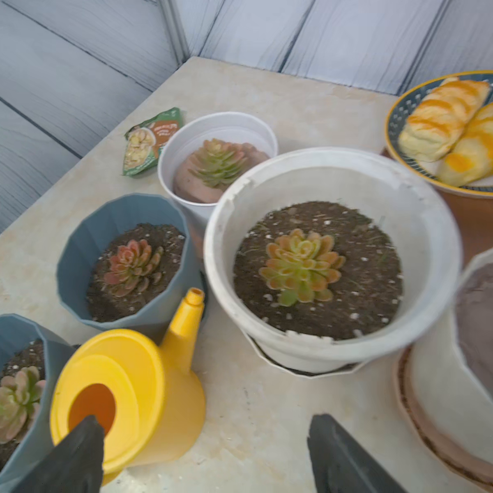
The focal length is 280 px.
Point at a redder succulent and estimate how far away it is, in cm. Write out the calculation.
Position in the image: (132, 272)
Edges: (131, 291), (136, 240)
Size in the image = √((136 - 131)² + (291 - 240)²) = 51 px
True size ≈ 5.0 cm
Depth = focal length × true size / size in the image = 280 × 5.0 / 51 = 27.5 cm
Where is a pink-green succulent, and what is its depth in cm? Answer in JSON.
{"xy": [9, 420], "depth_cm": 25.0}
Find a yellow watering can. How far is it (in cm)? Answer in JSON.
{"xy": [130, 382], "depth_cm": 20.0}
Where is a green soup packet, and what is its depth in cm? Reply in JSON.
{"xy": [149, 136], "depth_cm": 53.0}
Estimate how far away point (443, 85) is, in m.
0.340
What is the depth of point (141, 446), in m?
0.183
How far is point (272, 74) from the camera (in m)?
0.552
